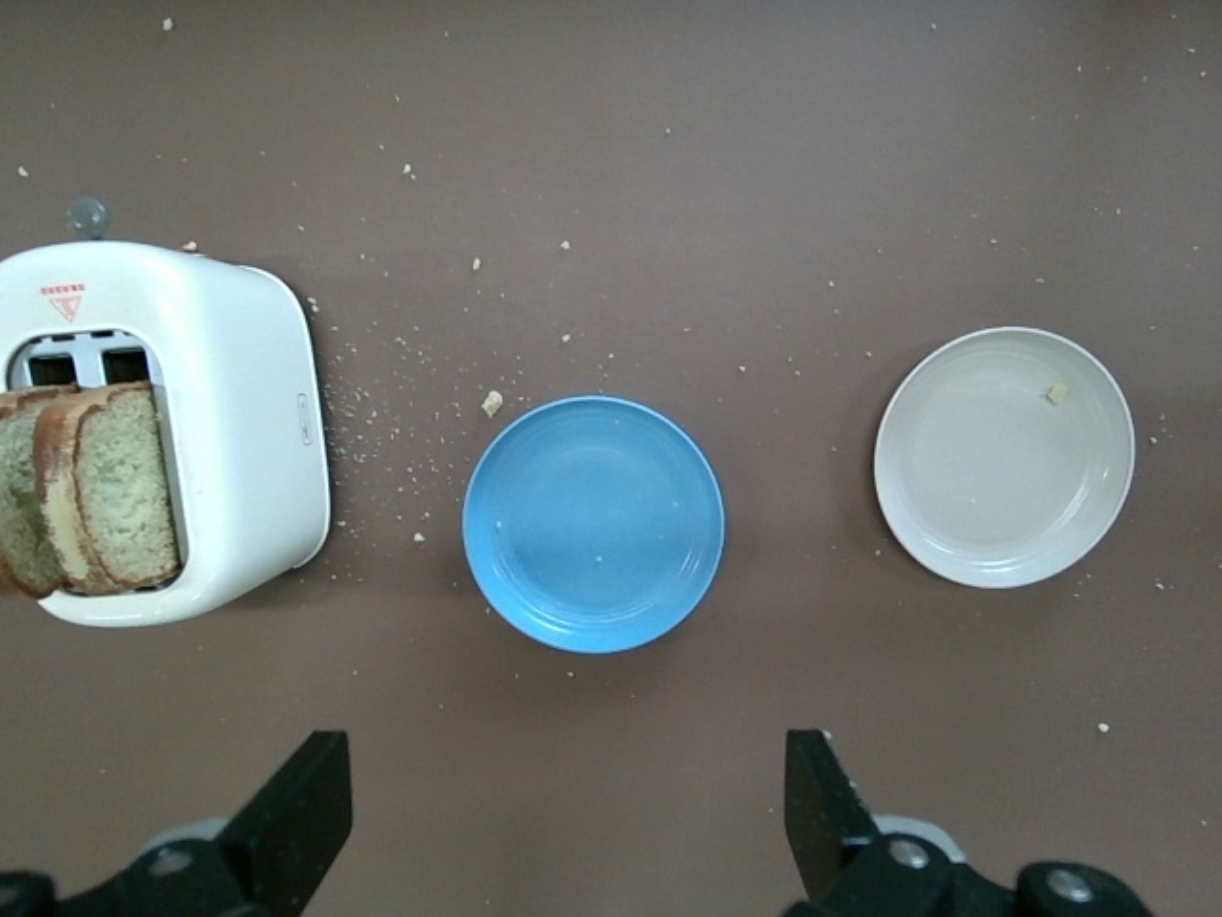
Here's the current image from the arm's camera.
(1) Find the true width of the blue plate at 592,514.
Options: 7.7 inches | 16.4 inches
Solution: 7.7 inches
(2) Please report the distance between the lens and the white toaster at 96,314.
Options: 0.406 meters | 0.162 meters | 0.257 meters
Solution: 0.406 meters
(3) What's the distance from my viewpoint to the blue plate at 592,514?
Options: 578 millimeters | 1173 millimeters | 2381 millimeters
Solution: 578 millimeters
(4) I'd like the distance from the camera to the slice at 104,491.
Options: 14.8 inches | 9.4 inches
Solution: 14.8 inches
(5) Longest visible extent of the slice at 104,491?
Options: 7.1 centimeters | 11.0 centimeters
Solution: 11.0 centimeters
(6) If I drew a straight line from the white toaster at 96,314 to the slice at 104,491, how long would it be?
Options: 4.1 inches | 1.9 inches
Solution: 4.1 inches
